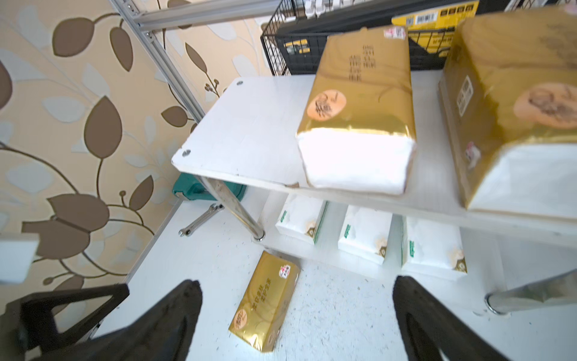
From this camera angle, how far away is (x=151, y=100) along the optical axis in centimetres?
64.4

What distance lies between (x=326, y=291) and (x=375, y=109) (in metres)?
0.430

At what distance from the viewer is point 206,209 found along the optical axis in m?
0.667

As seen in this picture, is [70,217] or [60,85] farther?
[70,217]

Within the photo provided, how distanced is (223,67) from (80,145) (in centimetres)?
40.4

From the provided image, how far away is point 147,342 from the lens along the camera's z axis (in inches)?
2.63

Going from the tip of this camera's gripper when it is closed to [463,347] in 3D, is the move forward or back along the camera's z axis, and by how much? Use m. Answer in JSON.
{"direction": "back", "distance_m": 0.037}

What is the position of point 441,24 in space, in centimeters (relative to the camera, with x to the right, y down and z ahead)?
(17.0, -16.2, 23.0)

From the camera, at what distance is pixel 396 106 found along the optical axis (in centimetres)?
13.5

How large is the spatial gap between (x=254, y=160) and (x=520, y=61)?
0.756 ft

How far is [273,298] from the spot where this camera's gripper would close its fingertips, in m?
0.363

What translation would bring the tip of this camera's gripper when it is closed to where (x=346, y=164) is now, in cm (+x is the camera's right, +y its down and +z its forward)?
(4.2, -6.0, 6.4)

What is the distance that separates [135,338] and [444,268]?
40.9 centimetres

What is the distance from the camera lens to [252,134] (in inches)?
10.67

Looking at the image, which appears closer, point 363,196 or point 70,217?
point 363,196

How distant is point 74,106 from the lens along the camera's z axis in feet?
1.595

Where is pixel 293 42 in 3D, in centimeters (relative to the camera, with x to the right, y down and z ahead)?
(0.1, -18.4, 29.6)

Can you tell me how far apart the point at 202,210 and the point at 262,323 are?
40.4 centimetres

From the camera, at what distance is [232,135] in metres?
0.282

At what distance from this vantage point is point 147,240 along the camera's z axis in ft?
2.275

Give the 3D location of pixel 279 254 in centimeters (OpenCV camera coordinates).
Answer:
(-3.3, 18.9, 53.0)

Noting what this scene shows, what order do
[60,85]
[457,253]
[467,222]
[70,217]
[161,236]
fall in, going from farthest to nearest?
[161,236] > [70,217] > [60,85] > [457,253] > [467,222]

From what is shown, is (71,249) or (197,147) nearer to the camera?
(197,147)

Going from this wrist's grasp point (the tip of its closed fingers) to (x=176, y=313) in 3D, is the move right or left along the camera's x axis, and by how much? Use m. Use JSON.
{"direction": "left", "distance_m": 0.048}

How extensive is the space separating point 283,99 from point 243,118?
0.065m

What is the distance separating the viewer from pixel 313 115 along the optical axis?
0.148 meters

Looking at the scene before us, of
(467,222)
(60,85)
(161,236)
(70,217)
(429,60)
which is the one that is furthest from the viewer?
(161,236)
